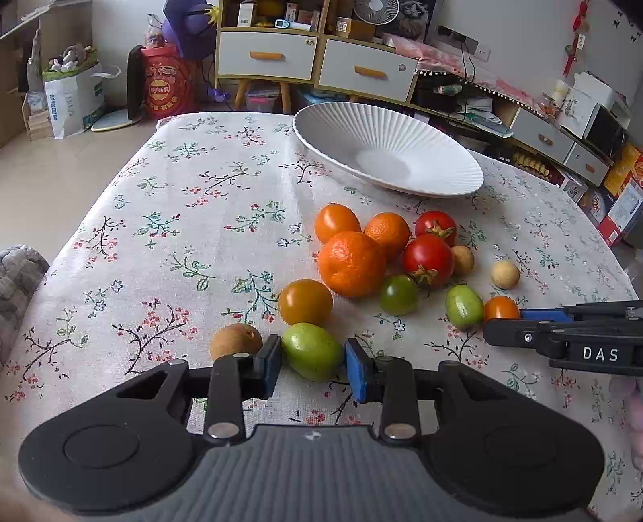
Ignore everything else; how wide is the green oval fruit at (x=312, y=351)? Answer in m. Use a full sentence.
The green oval fruit at (x=312, y=351) is approximately 0.032 m in width.

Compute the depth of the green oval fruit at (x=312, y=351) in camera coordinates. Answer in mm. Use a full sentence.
In this image, the depth of the green oval fruit at (x=312, y=351) is roughly 139 mm.

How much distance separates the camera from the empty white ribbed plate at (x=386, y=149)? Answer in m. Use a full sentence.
The camera sees the empty white ribbed plate at (x=386, y=149) at a depth of 0.331 m.

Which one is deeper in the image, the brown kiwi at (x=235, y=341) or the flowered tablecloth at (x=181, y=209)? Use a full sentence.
Of the pair the flowered tablecloth at (x=181, y=209) and the brown kiwi at (x=235, y=341), the one farther out is the flowered tablecloth.

